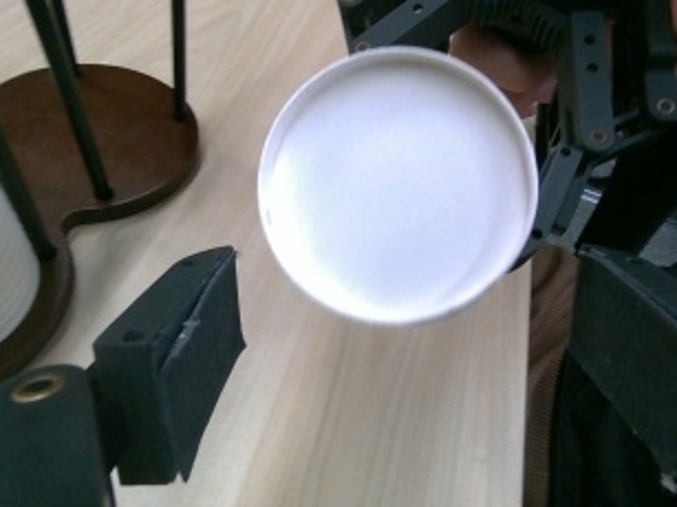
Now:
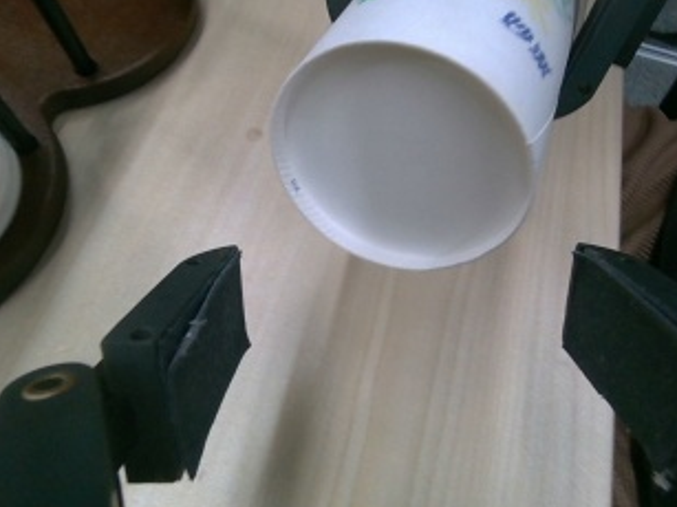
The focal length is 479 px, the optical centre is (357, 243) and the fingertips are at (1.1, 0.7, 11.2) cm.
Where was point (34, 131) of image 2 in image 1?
[54, 241]
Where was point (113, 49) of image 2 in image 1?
[127, 180]
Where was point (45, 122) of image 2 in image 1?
[63, 235]
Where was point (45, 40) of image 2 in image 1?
[72, 170]
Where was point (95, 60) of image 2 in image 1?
[112, 188]
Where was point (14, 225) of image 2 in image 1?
[25, 321]
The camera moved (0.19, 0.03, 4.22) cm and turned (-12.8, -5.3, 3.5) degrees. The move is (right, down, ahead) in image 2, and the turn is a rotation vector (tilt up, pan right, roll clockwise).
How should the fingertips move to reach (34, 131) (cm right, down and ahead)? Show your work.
Same point in image 1: (54, 241)
Lens distortion: small
Without the rotation = (54, 241) rotated by (12.8, 5.3, -3.5) degrees = (104, 152)
Disparity in x = 104 − 34 = 70 px
Pixels from centre = 104 − 357 = -253 px
Depth = (focal length × move right − pixels from centre × move ahead) / disparity = (479 × 0.19 − (-253) × 4.22) / 70 = (91.01 − (-1067.66)) / 70 = 1158.67 / 70 = 16.6 cm
Right of the camera ≈ -11.3 cm
Down from the camera ≈ -4.0 cm
Offset = (right, down, depth) − fingertips = (-11.3, -4.0, 16.6) − (1.1, 0.7, 11.2) = (-12.4, -4.7, 5.4) cm
Would the fingertips close on that exact spot? no
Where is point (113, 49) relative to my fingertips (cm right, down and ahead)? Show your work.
Same point in image 1: (127, 180)
Lens distortion: small
Without the rotation = (127, 180) rotated by (12.8, 5.3, -3.5) degrees = (162, 84)
Disparity in x = 162 − 113 = 49 px
Pixels from centre = 162 − 357 = -195 px
Depth = (focal length × move right − pixels from centre × move ahead) / disparity = (479 × 0.19 − (-195) × 4.22) / 49 = (91.01 − (-822.9)) / 49 = 913.91 / 49 = 18.7 cm
Right of the camera = (x − centre x) × depth / focal length = (113 − 357) × 18.7 / 479 = -9.5 cm
Down from the camera = (y − centre y) × depth / focal length = (49 − 243) × 18.7 / 479 = -7.6 cm
Offset = (right, down, depth) − fingertips = (-9.5, -7.6, 18.7) − (1.1, 0.7, 11.2) = (-10.6, -8.3, 7.5) cm
Would the fingertips close on that exact spot? no
